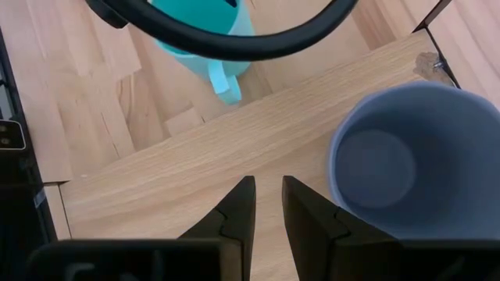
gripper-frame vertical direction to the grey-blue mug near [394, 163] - down
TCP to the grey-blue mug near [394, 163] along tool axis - 9 cm
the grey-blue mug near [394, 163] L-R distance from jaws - right: 11 cm
